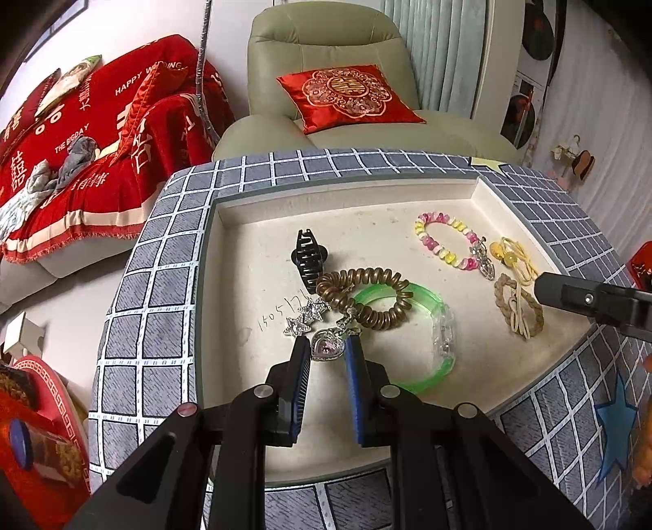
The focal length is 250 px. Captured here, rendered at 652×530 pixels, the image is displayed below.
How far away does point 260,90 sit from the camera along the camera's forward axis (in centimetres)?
78.8

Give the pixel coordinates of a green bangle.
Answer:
(419, 366)

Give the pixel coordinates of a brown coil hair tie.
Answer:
(362,300)

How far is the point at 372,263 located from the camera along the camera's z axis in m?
0.195

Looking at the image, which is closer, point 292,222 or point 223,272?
point 223,272

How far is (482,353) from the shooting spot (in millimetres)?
147

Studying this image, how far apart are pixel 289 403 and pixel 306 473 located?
0.072m

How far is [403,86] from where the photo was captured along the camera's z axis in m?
0.895

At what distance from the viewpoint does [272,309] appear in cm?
16.9

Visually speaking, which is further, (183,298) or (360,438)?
(183,298)

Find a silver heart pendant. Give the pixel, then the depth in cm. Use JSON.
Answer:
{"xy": [326, 347], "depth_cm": 14.0}

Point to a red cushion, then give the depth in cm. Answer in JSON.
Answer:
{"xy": [346, 95], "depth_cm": 66.7}

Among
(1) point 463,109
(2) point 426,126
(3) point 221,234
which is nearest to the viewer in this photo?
(3) point 221,234

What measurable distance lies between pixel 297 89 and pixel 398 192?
775 millimetres

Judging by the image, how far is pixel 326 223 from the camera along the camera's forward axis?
0.225 metres

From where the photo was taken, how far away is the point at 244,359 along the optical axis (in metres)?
0.146

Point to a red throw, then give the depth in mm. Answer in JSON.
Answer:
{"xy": [126, 185], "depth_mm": 572}

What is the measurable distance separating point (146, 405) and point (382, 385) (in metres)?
0.156

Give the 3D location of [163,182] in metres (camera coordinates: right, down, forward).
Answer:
(-0.514, -0.301, 0.616)

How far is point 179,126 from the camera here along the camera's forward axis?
52.8 cm

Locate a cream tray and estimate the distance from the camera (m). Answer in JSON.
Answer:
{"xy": [366, 196], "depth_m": 0.236}

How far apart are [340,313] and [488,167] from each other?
397 millimetres

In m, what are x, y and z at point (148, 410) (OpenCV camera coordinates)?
(-0.123, 0.089, 0.120)
